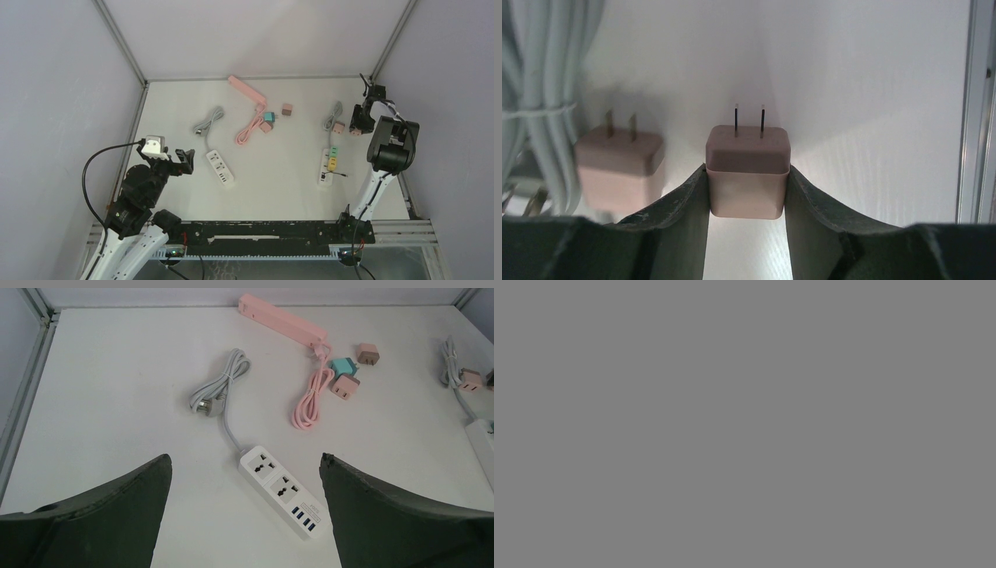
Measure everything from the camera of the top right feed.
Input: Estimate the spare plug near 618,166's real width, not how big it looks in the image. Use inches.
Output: approximately 2.1 inches
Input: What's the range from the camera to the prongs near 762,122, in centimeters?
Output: approximately 14.3 centimeters
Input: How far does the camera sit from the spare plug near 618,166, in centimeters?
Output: approximately 13.1 centimeters
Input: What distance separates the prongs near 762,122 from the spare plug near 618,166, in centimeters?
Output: approximately 8.0 centimeters
